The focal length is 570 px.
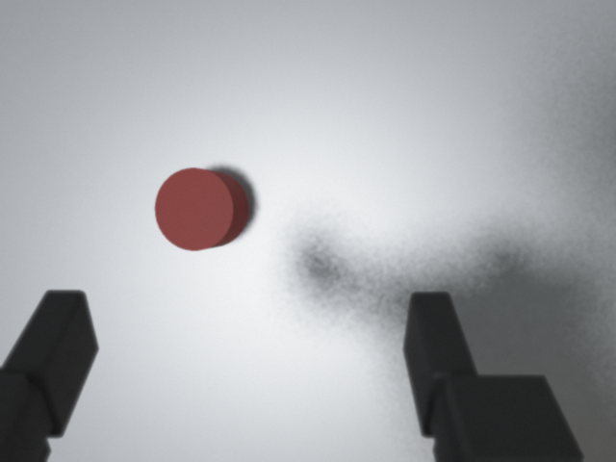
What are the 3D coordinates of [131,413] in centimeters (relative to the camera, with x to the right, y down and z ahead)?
(-8.0, 8.3, 25.8)

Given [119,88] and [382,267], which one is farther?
[119,88]

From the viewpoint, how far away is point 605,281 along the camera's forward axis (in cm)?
21.5

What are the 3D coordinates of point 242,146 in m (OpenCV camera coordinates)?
(-0.028, -0.036, 0.242)

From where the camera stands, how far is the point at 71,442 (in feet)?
0.871

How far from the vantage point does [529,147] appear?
8.62 inches

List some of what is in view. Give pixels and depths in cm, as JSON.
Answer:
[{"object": "cylinder", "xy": [200, 209], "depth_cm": 22.6}]

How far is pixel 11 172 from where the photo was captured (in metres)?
0.266

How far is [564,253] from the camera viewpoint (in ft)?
0.715

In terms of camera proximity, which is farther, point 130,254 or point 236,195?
point 130,254

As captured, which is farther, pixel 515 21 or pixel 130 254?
pixel 130 254

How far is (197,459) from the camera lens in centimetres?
25.3

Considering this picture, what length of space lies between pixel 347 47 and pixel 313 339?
0.397ft

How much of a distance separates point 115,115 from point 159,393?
0.125m

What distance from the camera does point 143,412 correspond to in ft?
0.844

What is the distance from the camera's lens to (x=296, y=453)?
243 millimetres

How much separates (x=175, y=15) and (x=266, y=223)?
3.86 inches

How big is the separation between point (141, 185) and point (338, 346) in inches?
4.38
